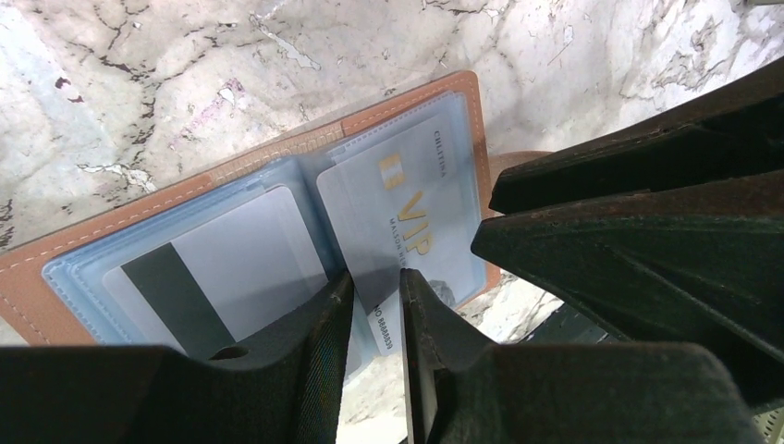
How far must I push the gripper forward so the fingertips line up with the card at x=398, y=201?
1.7cm
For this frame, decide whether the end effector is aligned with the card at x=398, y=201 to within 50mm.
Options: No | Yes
Yes
